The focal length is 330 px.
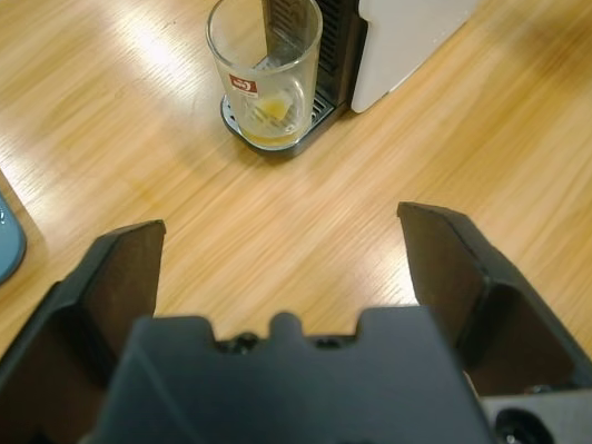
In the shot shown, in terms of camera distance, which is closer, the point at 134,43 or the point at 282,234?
the point at 282,234

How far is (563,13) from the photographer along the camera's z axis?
1.184ft

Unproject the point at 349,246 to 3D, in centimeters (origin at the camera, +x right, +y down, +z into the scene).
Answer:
(4.4, 2.0, 27.1)

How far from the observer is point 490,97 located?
322mm

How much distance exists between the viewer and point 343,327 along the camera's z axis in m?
0.250

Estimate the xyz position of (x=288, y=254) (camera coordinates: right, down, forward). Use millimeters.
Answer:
(-6, 27, 269)

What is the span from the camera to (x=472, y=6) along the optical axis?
0.329 m

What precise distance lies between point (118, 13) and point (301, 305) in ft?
1.188

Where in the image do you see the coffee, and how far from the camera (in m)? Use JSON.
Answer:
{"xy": [273, 110], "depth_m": 0.230}

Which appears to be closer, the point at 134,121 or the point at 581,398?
the point at 581,398

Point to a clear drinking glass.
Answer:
[265, 62]

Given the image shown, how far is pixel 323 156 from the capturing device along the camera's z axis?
0.300 meters

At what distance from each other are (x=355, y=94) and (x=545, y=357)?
0.255m

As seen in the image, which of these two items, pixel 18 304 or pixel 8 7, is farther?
pixel 8 7

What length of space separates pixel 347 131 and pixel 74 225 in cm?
25.4

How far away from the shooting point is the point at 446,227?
0.315ft

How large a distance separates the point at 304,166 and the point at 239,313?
13.8cm

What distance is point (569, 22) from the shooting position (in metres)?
0.356

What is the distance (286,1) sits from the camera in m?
0.223
